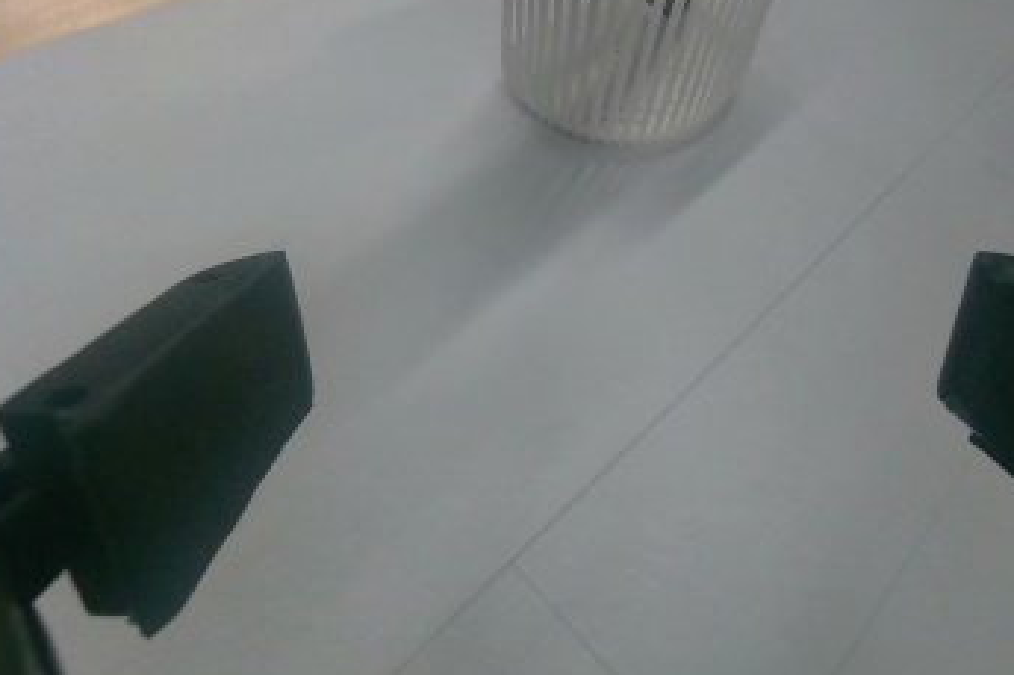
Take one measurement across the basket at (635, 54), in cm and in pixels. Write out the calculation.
Real span ~ 10.7 cm
Opposite edges: (502, 63), (747, 63)
Span in the image = 747 - 502 = 245 px
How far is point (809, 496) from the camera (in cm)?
22.1
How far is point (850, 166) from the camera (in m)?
0.308
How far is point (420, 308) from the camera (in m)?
0.237
